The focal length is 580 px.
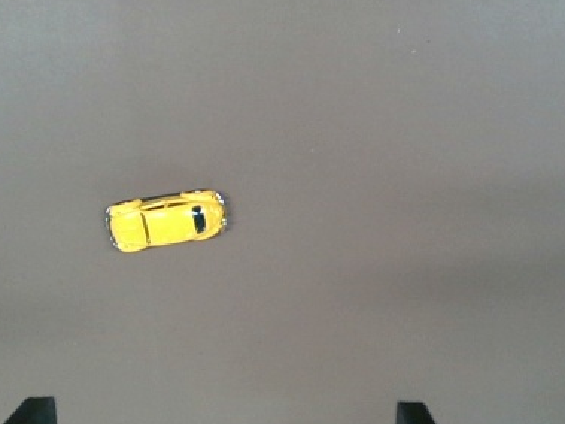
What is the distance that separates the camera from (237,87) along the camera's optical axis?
53.0 centimetres

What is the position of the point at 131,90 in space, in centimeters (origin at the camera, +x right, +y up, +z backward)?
(-13.9, 11.2, -52.8)

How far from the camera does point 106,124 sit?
0.534m

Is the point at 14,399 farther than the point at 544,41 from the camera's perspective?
Yes

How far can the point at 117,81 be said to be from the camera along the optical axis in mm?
525

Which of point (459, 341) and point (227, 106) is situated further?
point (459, 341)

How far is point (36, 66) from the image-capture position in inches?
20.46

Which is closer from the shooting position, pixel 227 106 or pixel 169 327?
pixel 227 106

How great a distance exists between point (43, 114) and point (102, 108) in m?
0.055

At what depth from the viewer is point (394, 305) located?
58.4 cm

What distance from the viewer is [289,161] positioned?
547mm

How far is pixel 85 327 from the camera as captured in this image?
58.0cm

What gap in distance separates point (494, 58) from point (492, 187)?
12.0 centimetres

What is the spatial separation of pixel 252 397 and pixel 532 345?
0.294 meters

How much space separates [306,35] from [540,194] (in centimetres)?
27.3

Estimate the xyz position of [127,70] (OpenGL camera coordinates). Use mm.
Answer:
(-142, 129, -523)

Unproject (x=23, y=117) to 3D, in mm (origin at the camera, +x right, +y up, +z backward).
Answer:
(-242, 88, -530)

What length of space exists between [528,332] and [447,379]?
3.75 inches

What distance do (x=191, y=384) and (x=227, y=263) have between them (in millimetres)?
137

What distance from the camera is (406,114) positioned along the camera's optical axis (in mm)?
541

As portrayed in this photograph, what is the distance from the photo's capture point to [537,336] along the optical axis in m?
0.597
